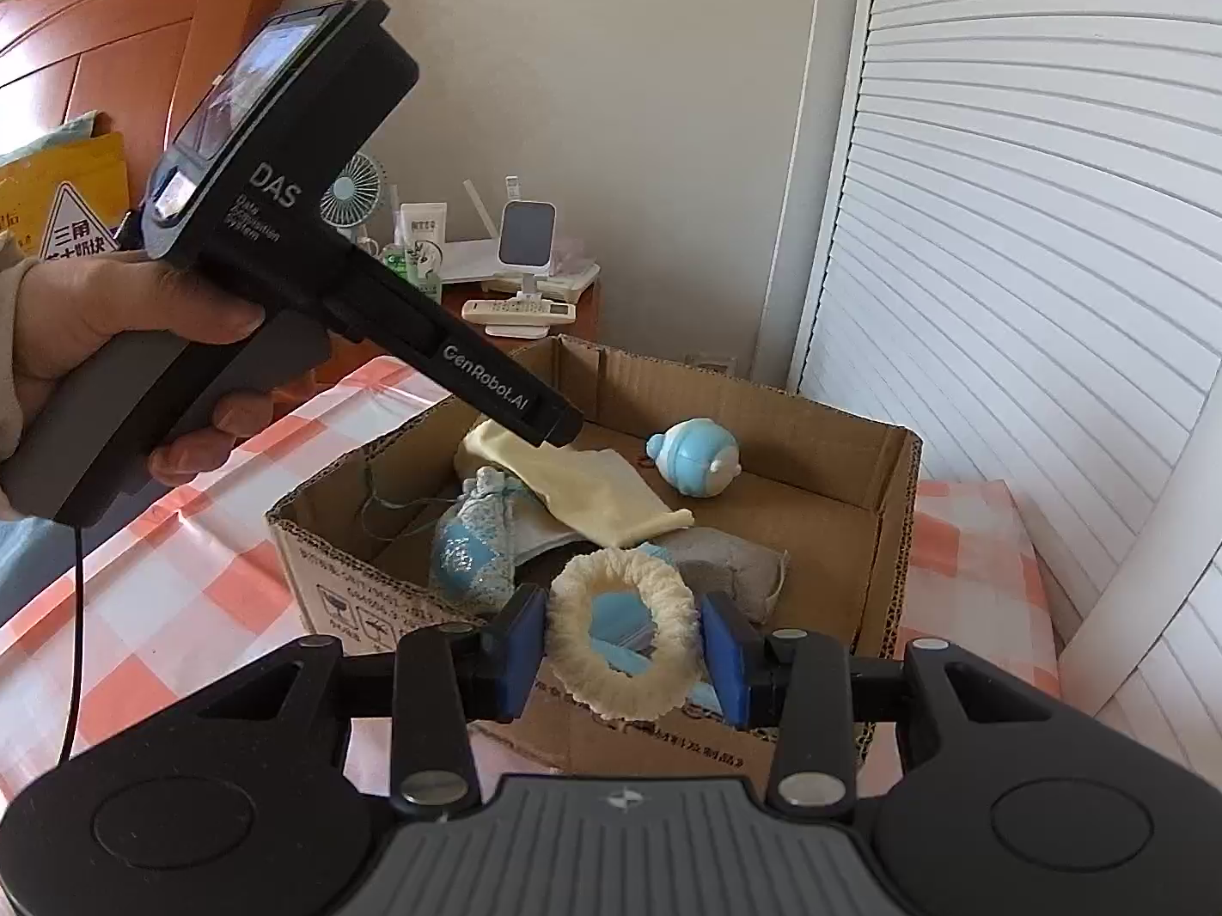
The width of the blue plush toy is 4 cm.
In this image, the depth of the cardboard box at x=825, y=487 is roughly 39 cm.
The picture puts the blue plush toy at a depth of 36 cm.
